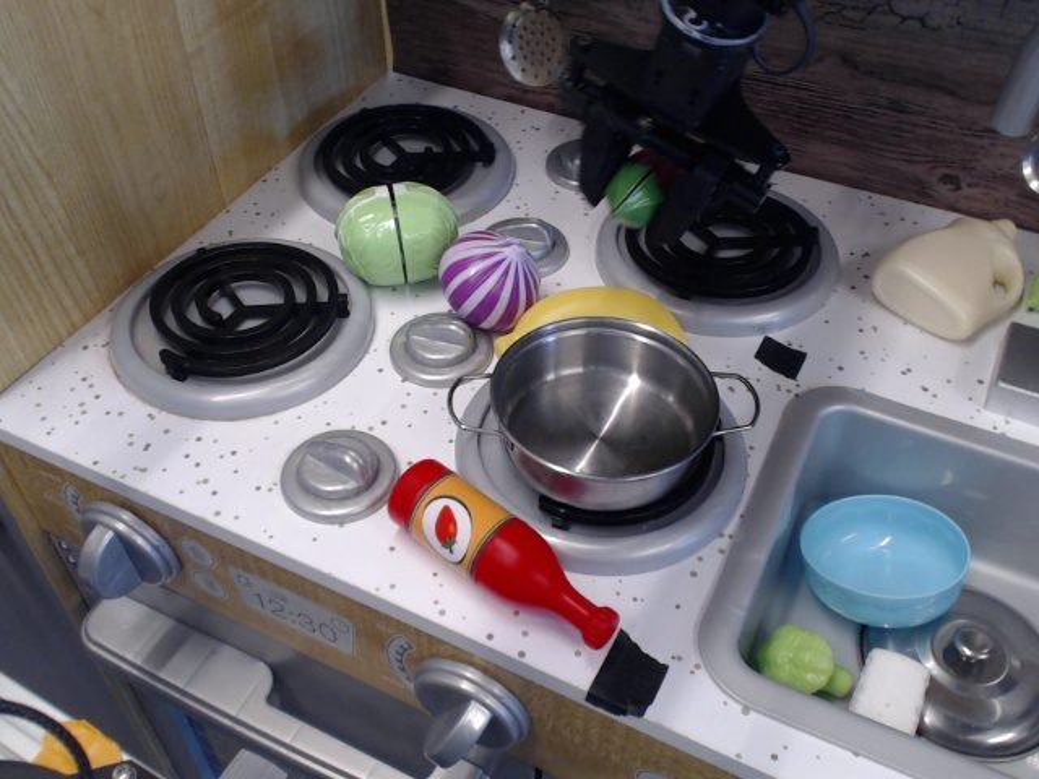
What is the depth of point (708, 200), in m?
0.415
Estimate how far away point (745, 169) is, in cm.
41.4
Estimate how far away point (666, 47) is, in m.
0.376
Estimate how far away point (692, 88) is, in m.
0.383
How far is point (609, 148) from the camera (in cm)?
42.6
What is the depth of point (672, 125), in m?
0.398
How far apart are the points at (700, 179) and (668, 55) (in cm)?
5.3
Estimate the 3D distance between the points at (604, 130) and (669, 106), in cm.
3.3
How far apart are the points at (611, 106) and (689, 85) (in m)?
0.043
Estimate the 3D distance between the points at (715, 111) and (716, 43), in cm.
4.9
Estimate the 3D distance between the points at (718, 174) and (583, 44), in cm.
7.8
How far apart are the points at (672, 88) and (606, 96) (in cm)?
3.7
